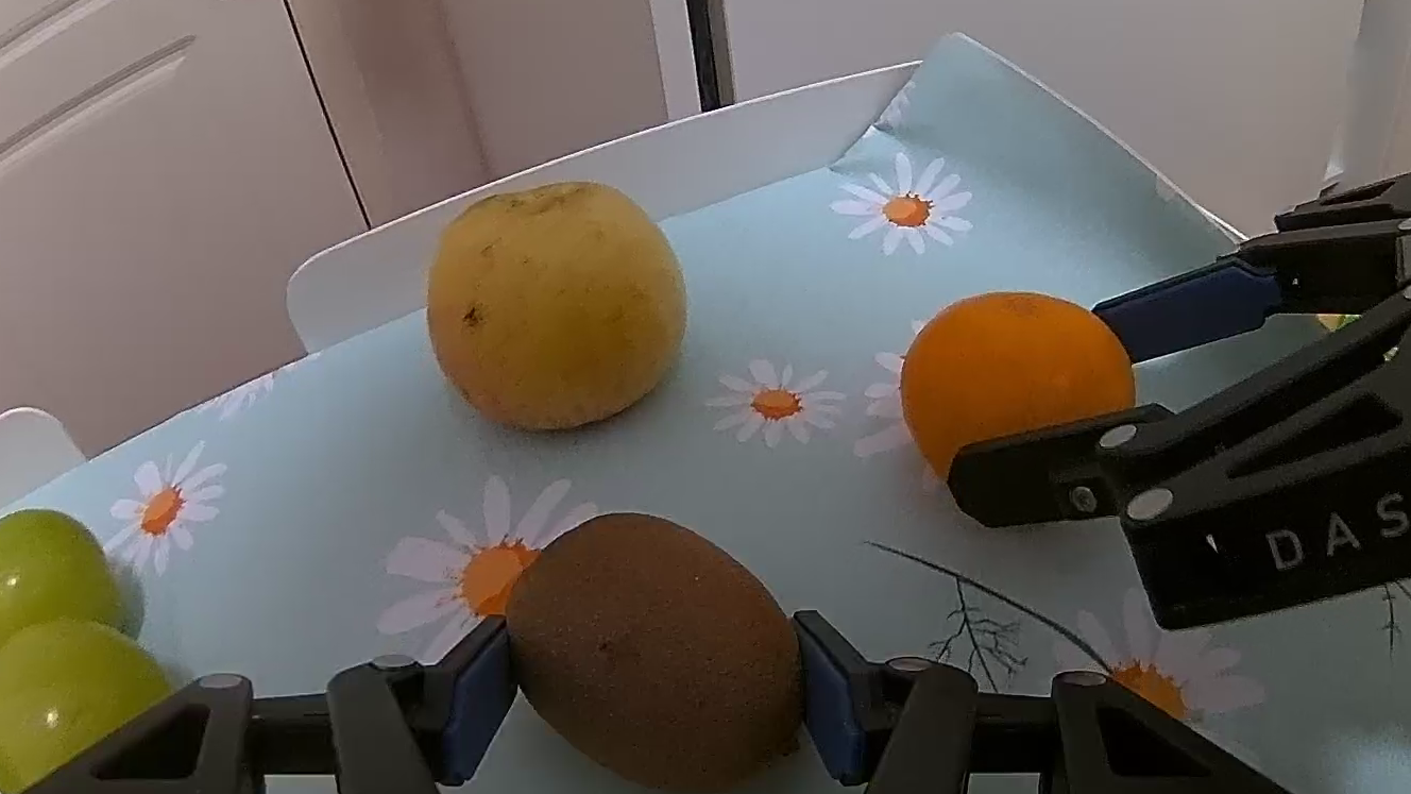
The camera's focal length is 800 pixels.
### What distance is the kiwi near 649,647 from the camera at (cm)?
Its depth is about 12.7 centimeters.

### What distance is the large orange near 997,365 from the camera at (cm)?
Its depth is about 16.3 centimeters.

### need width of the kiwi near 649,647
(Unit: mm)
It's about 55 millimeters across.

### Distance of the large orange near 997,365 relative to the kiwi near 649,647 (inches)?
Around 3.9 inches.

